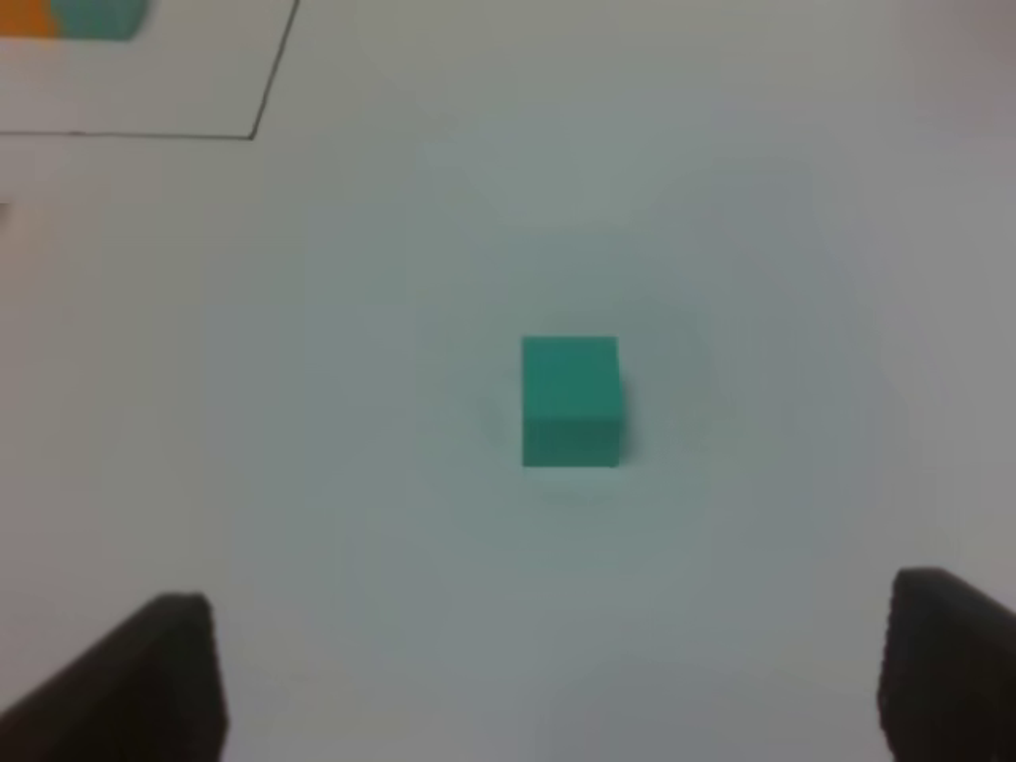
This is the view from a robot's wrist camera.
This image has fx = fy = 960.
need width of the teal cube at x=573, y=397
Use cm. No need to be exact.
Answer: 4 centimetres.
What depth would a depth sensor at the camera report for the teal cube at x=573, y=397 (cm)? No need to be exact.
Answer: 39 centimetres.
